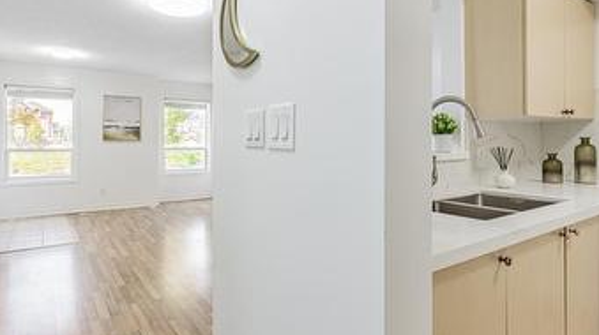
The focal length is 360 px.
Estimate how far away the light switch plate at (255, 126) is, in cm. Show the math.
Opposite edges: (254, 109), (254, 148)
True size ≈ 11.8 cm
Apparent size = 148 - 109 = 39 px
Distance = focal length · true size / apparent size = 360 · 11.8 / 39 = 108.9 cm
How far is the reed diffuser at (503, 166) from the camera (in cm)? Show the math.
Opposite edges: (501, 145), (503, 188)
True size ≈ 26.4 cm
Apparent size = √((503 - 501)² + (188 - 145)²) = 43 px
Distance = focal length · true size / apparent size = 360 · 26.4 / 43 = 221.0 cm
